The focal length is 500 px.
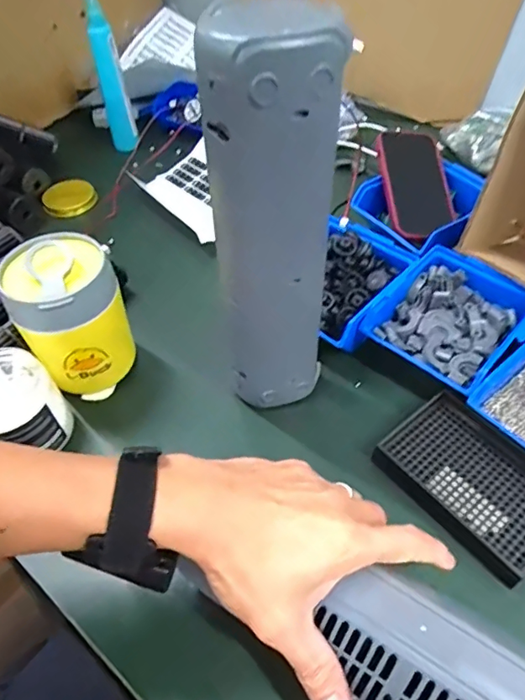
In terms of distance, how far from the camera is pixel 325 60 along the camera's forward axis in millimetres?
251

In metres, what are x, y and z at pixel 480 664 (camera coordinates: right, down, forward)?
(0.114, 0.164, 0.268)

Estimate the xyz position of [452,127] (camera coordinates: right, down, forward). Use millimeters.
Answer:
(291, -342, 765)

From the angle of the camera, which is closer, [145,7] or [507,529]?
[507,529]

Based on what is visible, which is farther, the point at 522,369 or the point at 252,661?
the point at 522,369

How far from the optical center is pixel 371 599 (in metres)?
0.289

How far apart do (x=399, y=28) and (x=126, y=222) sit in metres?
0.476

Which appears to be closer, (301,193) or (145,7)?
(301,193)

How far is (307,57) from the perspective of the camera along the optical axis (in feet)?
0.809

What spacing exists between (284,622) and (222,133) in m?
0.273

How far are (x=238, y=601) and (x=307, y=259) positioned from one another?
216mm

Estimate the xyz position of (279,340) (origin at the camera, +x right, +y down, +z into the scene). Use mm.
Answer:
(13, -8, 401)

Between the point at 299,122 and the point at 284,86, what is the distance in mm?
22

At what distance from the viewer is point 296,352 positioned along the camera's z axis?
41.9 cm

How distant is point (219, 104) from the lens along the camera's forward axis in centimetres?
26.5

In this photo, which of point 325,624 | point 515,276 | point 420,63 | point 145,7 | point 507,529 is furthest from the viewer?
point 145,7

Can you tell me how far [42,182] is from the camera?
0.717 meters

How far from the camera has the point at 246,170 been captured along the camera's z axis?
0.297m

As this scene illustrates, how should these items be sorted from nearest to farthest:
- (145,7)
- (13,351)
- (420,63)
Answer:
1. (13,351)
2. (420,63)
3. (145,7)

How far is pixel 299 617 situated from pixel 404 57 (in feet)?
2.500

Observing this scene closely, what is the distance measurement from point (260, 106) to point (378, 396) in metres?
0.307

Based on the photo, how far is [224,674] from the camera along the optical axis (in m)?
0.355

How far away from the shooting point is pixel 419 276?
0.504 meters
